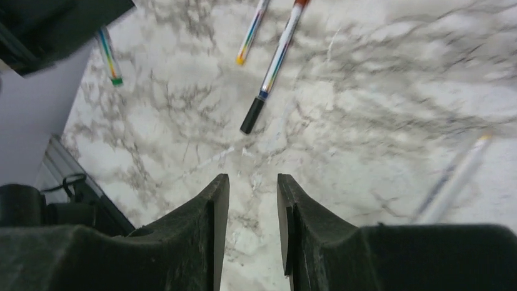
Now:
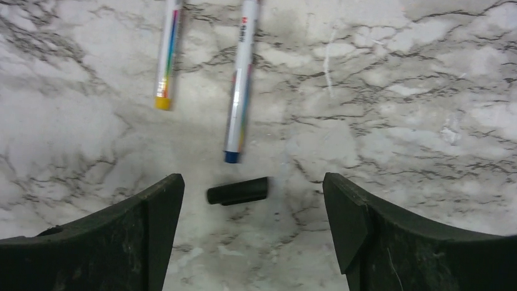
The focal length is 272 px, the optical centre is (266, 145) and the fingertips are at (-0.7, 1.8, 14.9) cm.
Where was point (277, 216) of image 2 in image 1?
[277, 136]
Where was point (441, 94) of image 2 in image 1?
[397, 70]
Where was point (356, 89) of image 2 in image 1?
[343, 63]
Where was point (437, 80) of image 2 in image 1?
[396, 61]
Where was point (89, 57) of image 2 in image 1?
[216, 36]
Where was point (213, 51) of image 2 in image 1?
[273, 36]
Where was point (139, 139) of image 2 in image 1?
[224, 80]
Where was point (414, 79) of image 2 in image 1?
[380, 59]
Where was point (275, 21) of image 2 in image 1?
[309, 19]
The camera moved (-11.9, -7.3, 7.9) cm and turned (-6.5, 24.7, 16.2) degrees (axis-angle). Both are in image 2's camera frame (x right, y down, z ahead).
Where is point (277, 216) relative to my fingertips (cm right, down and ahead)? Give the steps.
In image 1: (277, 136)
Lens distortion: small
With the camera's turn undone = (277, 136) rotated by (6.5, -24.7, -16.2) degrees = (147, 118)
Disparity in x = 147 - 277 = -130 px
Pixels from centre = 147 - 266 = -119 px
Depth = (focal length * move right - pixels from centre * move ahead) / disparity = (272 * (-11.9) - (-119) * 7.9) / (-130) = (-3236.8 - (-940.1)) / (-130) = -2296.7 / (-130) = 17.7 cm
Right of the camera = (x - centre x) * depth / focal length = (277 - 266) * 17.7 / 272 = 0.7 cm
Down from the camera = (y - centre y) * depth / focal length = (216 - 145) * 17.7 / 272 = 4.6 cm
From the fingertips = (right, down, depth) - fingertips = (0.7, 4.6, 17.7) - (-0.7, 1.8, 14.9) = (1.4, 2.8, 2.8) cm
Between the fingers? no
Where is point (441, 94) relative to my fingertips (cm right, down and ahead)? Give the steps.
In image 1: (397, 70)
Lens distortion: small
With the camera's turn undone = (397, 70) rotated by (6.5, -24.7, -16.2) degrees = (246, 27)
Disparity in x = 246 - 441 = -195 px
Pixels from centre = 246 - 266 = -20 px
Depth = (focal length * move right - pixels from centre * move ahead) / disparity = (272 * (-11.9) - (-20) * 7.9) / (-195) = (-3236.8 - (-158)) / (-195) = -3078.8 / (-195) = 15.8 cm
Right of the camera = (x - centre x) * depth / focal length = (441 - 266) * 15.8 / 272 = 10.2 cm
Down from the camera = (y - centre y) * depth / focal length = (94 - 145) * 15.8 / 272 = -3.0 cm
From the fingertips = (right, down, depth) - fingertips = (10.2, -3.0, 15.8) - (-0.7, 1.8, 14.9) = (10.9, -4.8, 0.9) cm
Between the fingers? no
